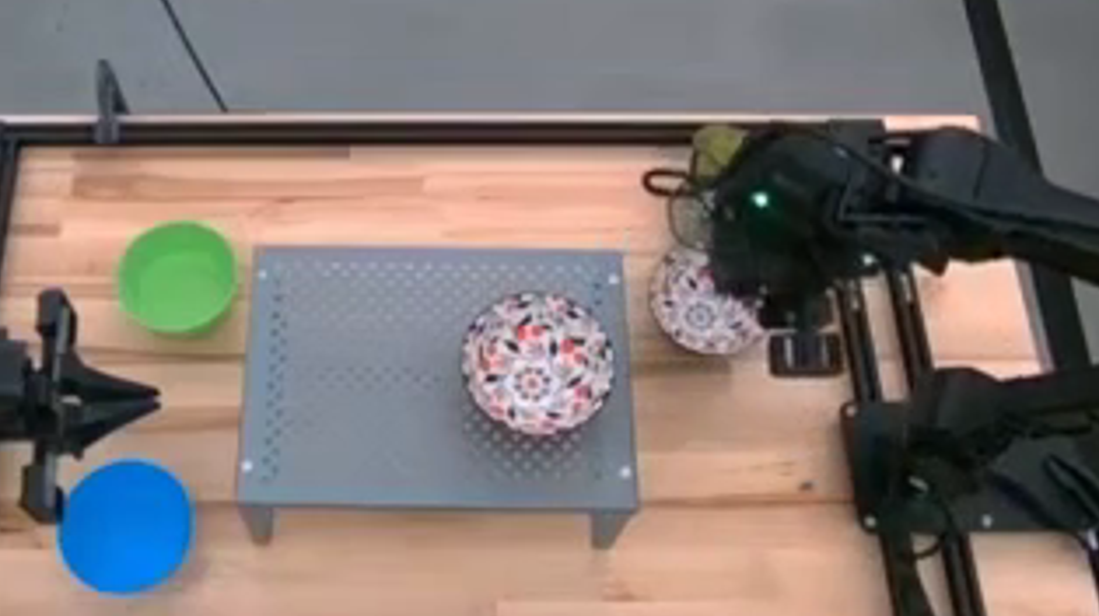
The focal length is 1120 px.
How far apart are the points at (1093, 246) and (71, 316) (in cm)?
74.6
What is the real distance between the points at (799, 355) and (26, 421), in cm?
58.3
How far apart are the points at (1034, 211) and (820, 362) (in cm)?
20.2
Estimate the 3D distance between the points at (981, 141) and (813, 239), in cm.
13.7
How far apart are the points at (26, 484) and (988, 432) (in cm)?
74.6
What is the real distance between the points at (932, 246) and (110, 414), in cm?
59.4
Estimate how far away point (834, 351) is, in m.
0.837
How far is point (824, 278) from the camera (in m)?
0.808
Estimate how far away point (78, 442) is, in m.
0.875
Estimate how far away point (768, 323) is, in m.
0.865
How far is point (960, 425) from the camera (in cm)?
89.0
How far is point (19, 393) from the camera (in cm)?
80.6
